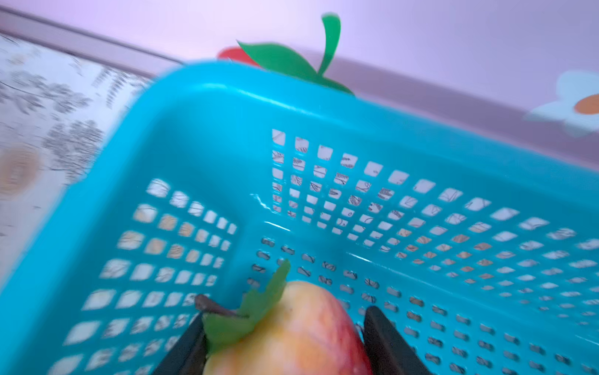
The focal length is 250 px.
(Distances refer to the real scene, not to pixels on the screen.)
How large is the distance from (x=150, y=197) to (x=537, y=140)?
0.875 ft

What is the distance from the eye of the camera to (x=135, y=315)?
106mm

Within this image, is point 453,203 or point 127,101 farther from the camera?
point 127,101

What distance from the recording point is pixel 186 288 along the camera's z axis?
134mm

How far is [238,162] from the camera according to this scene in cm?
12.7

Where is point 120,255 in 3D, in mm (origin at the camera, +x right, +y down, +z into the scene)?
(-67, 24, 92)

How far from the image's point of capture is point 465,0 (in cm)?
13.4

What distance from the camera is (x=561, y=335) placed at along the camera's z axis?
164mm

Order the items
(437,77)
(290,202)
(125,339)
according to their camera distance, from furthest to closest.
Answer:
(437,77), (290,202), (125,339)

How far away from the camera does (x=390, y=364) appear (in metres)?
0.072

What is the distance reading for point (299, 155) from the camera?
0.113 meters

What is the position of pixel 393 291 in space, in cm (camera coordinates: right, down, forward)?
(6.4, 6.6, 17.3)

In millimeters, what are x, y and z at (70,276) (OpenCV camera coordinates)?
(-74, 27, 79)

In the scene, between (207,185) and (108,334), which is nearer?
(108,334)

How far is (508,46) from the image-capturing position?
148 mm

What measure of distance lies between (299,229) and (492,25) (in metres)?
0.161

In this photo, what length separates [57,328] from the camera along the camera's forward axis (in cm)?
7.8

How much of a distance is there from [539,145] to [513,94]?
5.9 centimetres

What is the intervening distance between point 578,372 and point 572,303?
0.059m

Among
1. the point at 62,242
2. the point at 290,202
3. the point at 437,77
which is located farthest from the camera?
the point at 437,77

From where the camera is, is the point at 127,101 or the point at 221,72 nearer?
the point at 221,72

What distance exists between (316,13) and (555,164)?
149mm

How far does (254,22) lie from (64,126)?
0.183 metres
